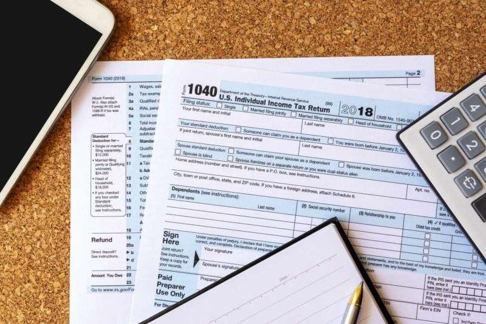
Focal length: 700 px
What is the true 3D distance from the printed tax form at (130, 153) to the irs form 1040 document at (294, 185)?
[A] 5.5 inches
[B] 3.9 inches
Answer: B
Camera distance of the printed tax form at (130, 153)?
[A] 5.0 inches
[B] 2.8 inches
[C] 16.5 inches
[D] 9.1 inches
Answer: C
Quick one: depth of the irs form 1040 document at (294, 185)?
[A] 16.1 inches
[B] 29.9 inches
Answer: A
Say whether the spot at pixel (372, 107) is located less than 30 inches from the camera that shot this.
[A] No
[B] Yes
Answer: B
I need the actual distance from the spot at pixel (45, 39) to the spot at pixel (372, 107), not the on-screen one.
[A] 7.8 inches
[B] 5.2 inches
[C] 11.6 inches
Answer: A
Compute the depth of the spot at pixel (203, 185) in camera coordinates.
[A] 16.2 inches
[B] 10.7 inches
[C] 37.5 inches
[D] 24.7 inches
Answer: A
